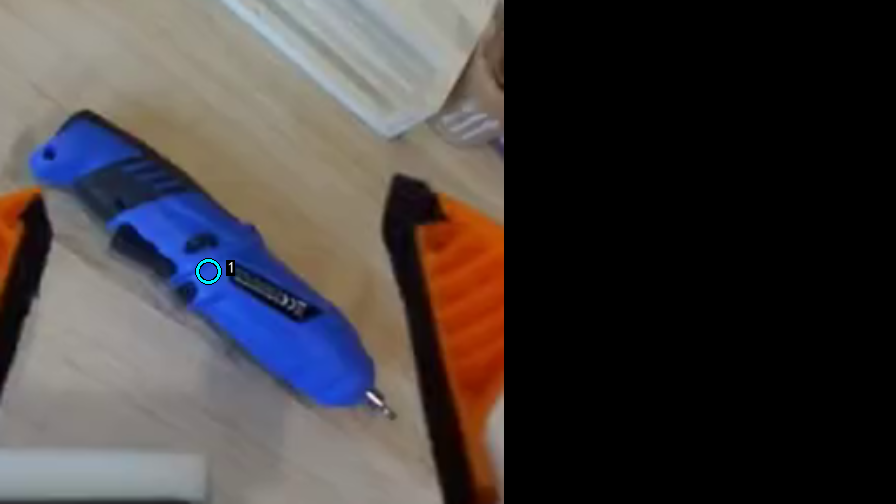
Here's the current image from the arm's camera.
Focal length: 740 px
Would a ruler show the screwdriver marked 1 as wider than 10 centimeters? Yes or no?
No.
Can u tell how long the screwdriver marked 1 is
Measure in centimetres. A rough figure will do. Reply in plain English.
Measured end to end, the screwdriver marked 1 is approximately 22 centimeters.
